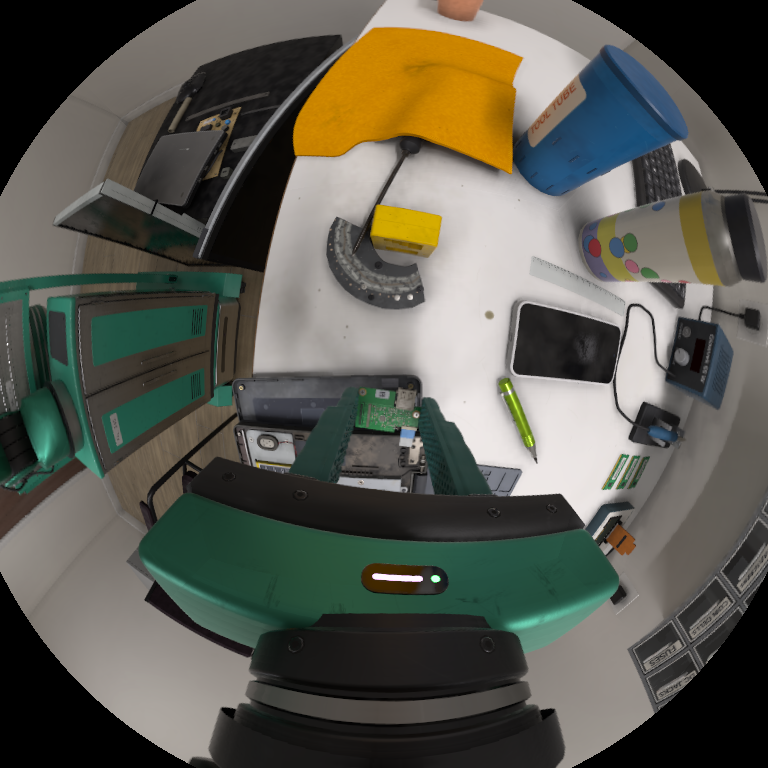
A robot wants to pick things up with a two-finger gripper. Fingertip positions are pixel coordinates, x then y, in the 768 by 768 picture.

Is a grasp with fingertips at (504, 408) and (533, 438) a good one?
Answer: No

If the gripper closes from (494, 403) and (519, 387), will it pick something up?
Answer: Yes

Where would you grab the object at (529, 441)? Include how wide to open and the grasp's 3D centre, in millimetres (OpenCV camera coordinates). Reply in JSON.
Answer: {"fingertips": [[505, 433], [533, 414]], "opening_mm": 38, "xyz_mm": [147, 44, 250]}

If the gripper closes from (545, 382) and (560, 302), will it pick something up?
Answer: Yes

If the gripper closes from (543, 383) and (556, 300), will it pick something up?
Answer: Yes

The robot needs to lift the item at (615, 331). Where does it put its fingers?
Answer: [[562, 386], [575, 305]]

